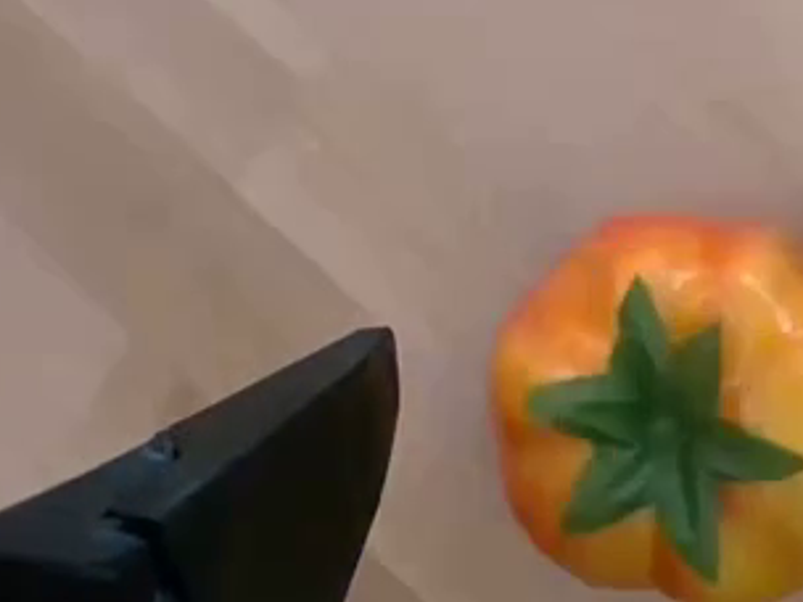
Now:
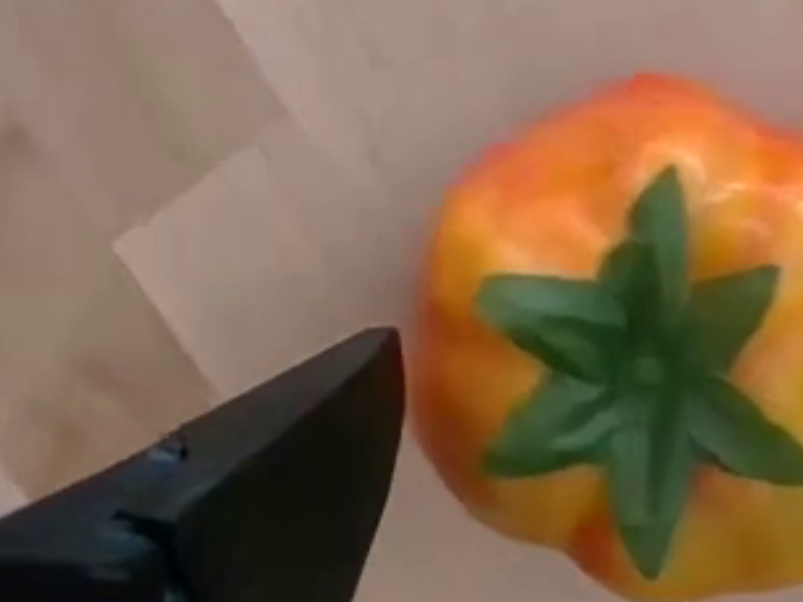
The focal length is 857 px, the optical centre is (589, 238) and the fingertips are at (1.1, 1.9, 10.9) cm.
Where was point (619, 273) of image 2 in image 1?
[622, 361]
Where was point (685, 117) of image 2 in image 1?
[642, 239]
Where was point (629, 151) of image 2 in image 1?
[608, 274]
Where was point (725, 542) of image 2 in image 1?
[758, 536]
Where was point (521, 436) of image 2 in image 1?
[586, 499]
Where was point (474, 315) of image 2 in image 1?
[529, 420]
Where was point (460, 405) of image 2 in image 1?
[536, 488]
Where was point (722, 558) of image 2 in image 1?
[762, 551]
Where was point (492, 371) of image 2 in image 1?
[553, 457]
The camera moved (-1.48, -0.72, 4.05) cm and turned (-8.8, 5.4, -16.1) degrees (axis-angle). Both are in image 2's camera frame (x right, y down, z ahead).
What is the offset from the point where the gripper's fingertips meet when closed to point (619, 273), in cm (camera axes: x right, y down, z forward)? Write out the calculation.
In image 1: (622, 361)
Lens distortion: small
Corrected for the turn = (622, 361) rotated by (8.8, -5.4, 16.1) degrees = (525, 223)
Shift in x = 525 - 619 = -94 px
Pixels from centre = 525 - 589 = -64 px
Depth = (focal length * move right - pixels from centre * move ahead) / shift = (857 * (-1.48) - (-64) * 4.05) / (-94) = (-1268.36 - (-259.2)) / (-94) = -1009.16 / (-94) = 10.7 cm
Right of the camera = (x - centre x) * depth / focal length = (619 - 589) * 10.7 / 857 = 0.4 cm
Down from the camera = (y - centre y) * depth / focal length = (273 - 238) * 10.7 / 857 = 0.4 cm
From the fingertips = (right, down, depth) - fingertips = (0.4, 0.4, 10.7) - (1.1, 1.9, 10.9) = (-0.7, -1.5, -0.2) cm
Between the fingers? maybe
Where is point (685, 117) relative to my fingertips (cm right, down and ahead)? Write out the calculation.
In image 1: (642, 239)
Lens distortion: small
Corrected for the turn = (642, 239) rotated by (8.8, -5.4, 16.1) degrees = (578, 112)
Shift in x = 578 - 685 = -107 px
Pixels from centre = 578 - 589 = -11 px
Depth = (focal length * move right - pixels from centre * move ahead) / shift = (857 * (-1.48) - (-11) * 4.05) / (-107) = (-1268.36 - (-44.55)) / (-107) = -1223.81 / (-107) = 11.4 cm
Right of the camera = (x - centre x) * depth / focal length = (685 - 589) * 11.4 / 857 = 1.3 cm
Down from the camera = (y - centre y) * depth / focal length = (117 - 238) * 11.4 / 857 = -1.6 cm
From the fingertips = (right, down, depth) - fingertips = (1.3, -1.6, 11.4) - (1.1, 1.9, 10.9) = (0.2, -3.5, 0.5) cm
Between the fingers? no
